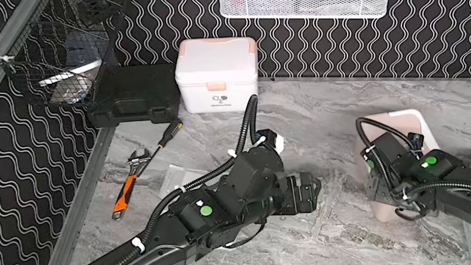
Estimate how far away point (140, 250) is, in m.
0.475
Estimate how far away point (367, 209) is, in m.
0.952
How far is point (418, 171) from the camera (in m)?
0.592
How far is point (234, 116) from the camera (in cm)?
114.2
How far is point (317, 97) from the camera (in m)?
1.203
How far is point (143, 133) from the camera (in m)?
1.101
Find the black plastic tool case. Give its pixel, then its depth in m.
(120, 97), 1.106 m
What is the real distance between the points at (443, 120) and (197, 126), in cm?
69.5
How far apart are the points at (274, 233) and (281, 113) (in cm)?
36.7
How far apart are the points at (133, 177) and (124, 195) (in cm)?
5.5
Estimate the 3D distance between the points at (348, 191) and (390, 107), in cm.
33.9
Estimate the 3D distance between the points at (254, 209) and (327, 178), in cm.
44.1
